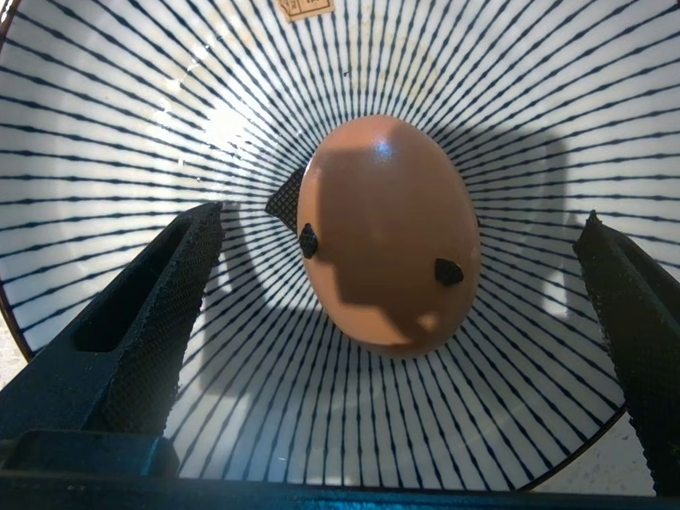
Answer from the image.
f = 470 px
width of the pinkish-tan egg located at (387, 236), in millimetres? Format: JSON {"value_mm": 40}
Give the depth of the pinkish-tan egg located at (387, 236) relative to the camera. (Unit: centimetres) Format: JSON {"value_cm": 9.7}
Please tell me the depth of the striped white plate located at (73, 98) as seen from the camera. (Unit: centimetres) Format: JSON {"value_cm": 11.4}
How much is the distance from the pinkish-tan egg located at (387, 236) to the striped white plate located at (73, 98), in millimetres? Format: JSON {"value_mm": 86}
